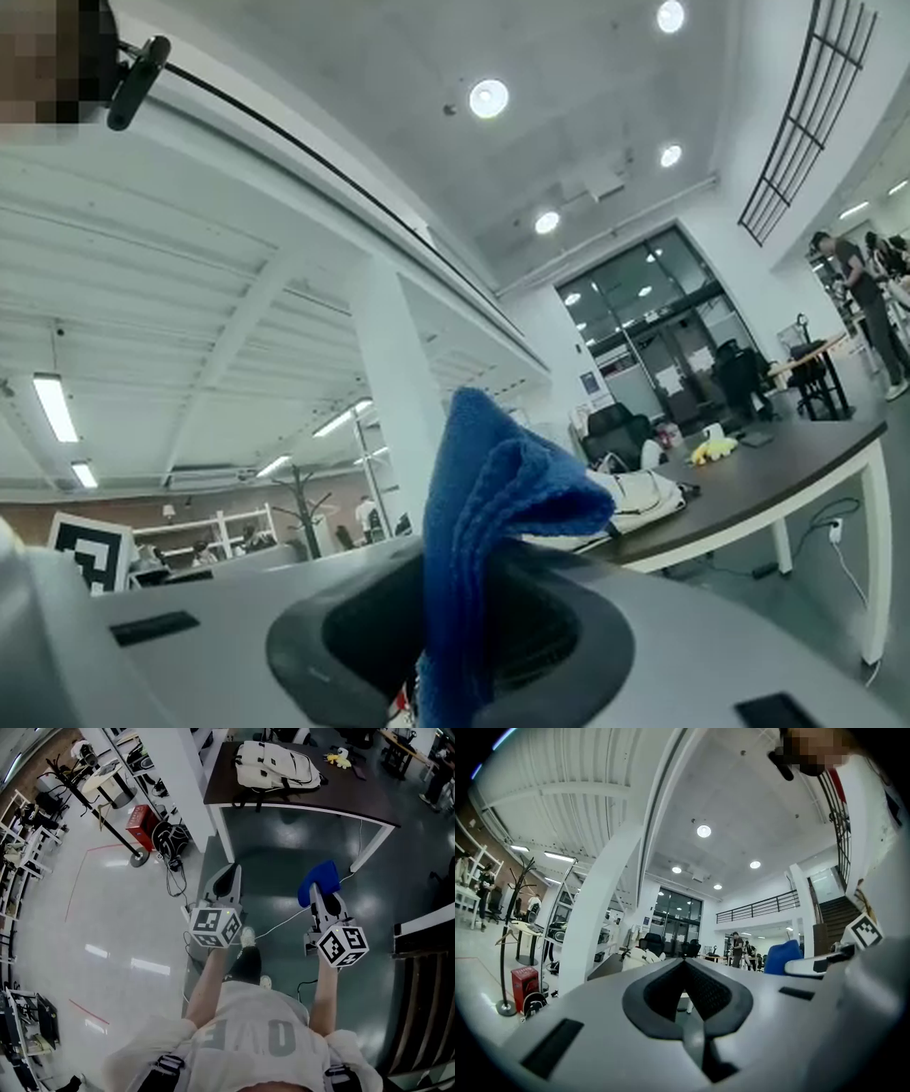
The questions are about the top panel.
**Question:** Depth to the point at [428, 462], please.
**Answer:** Approx. 1145 mm

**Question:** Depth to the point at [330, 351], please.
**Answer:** Approx. 2691 mm

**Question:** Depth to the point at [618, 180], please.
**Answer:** Approx. 4533 mm

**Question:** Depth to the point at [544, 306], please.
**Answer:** Approx. 6734 mm

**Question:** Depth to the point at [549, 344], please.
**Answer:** Approx. 6500 mm

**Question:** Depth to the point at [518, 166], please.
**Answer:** Approx. 4991 mm

